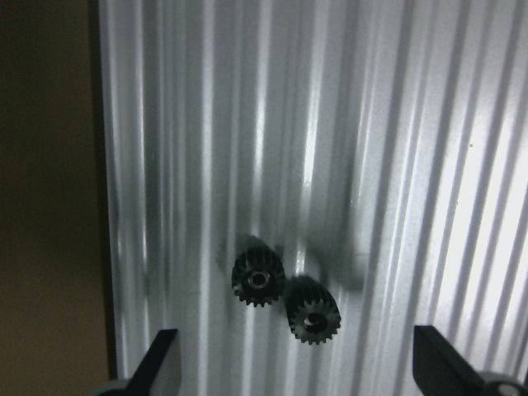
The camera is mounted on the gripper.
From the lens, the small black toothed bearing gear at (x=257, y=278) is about 0.15 m away.
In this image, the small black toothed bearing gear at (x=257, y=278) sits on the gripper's left.
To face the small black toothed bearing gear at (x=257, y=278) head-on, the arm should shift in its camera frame up.
